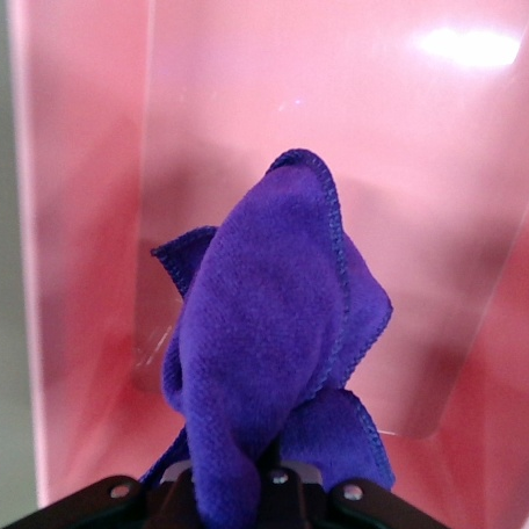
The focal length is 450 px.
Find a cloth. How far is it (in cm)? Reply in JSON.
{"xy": [285, 308], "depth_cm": 14.3}
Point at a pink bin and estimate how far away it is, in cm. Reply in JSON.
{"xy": [479, 128], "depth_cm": 23.8}
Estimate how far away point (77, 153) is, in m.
0.181
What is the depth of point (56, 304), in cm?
19.2
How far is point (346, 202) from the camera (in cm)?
25.6
